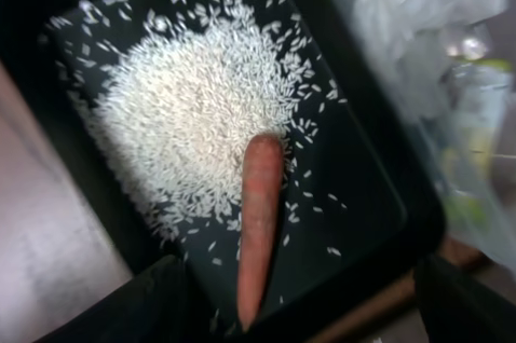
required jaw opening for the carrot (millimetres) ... 20
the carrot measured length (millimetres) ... 125
